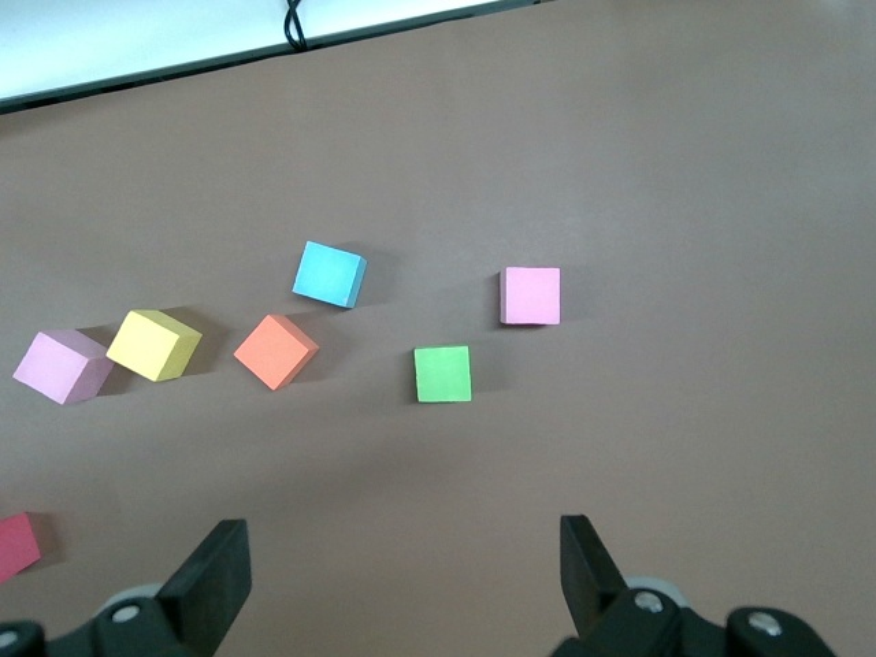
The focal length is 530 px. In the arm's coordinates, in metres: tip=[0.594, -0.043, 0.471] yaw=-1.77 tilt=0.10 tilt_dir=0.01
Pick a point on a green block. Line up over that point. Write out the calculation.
Green block: pixel (442, 368)
Going straight down, the gripper lands at: (435, 377)
Offset right in the image ≈ 0.007 m
Offset up in the image ≈ 0.010 m
Image right, in the arm's axes = (cos(yaw), sin(yaw)) = (cos(-1.77), sin(-1.77)) = (-0.198, -0.980)
Image up, in the arm's axes = (-sin(yaw), cos(yaw)) = (0.980, -0.198)
Move = offset right × image right + offset up × image up = 0.007 × (-0.198, -0.980) + 0.010 × (0.980, -0.198) = (0.008, -0.009) m
New position = tip + move = (0.594, -0.043) + (0.008, -0.009) = (0.602, -0.052) m
Length of the move = √(0.008² + (-0.009)²) = 0.012 m
Lined up to begin with (within 0.02 m)? 0.012 < 0.02, so yes
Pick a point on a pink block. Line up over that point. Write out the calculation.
Pink block: pixel (530, 288)
Going straight down, the gripper lands at: (435, 377)
Offset right in the image ≈ 0.104 m
Offset up in the image ≈ 0.096 m
Image right, in the arm's axes = (cos(yaw), sin(yaw)) = (cos(-1.77), sin(-1.77)) = (-0.198, -0.980)
Image up, in the arm's axes = (-sin(yaw), cos(yaw)) = (0.980, -0.198)
Move = offset right × image right + offset up × image up = 0.104 × (-0.198, -0.980) + 0.096 × (0.980, -0.198) = (0.073, -0.121) m
New position = tip + move = (0.594, -0.043) + (0.073, -0.121) = (0.667, -0.164) m
Length of the move = √(0.073² + (-0.121)²) = 0.141 m
Lined up to begin with (within 0.02 m)? 0.141 ≥ 0.02, so no
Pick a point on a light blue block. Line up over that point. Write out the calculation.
Light blue block: pixel (330, 274)
Going straight down, the gripper lands at: (435, 377)
Offset right in the image ≈ -0.113 m
Offset up in the image ≈ 0.114 m
Image right, in the arm's axes = (cos(yaw), sin(yaw)) = (cos(-1.77), sin(-1.77)) = (-0.198, -0.980)
Image up, in the arm's axes = (-sin(yaw), cos(yaw)) = (0.980, -0.198)
Move = offset right × image right + offset up × image up = -0.113 × (-0.198, -0.980) + 0.114 × (0.980, -0.198) = (0.134, 0.088) m
New position = tip + move = (0.594, -0.043) + (0.134, 0.088) = (0.728, 0.045) m
Length of the move = √(0.134² + 0.088²) = 0.160 m
Lined up to begin with (within 0.02 m)? 0.160 ≥ 0.02, so no
